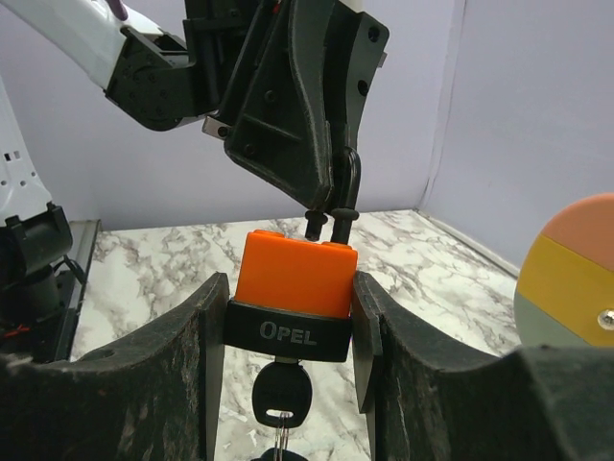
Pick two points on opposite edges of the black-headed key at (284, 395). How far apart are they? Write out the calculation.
Real size ≈ 2.2 cm
Edges: (252, 395), (312, 395)
Size in the image = 312 − 252 = 60 px
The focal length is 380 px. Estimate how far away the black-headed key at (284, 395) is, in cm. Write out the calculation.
Depth = focal length × real size ÷ size in the image = 380 × 2.2 ÷ 60 = 13.9 cm
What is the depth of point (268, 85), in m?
0.197
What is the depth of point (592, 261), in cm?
37.9
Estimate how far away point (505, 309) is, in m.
0.598
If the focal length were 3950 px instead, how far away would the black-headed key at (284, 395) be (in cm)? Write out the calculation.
Depth = focal length × real size ÷ size in the image = 3950 × 2.2 ÷ 60 = 144.8 cm
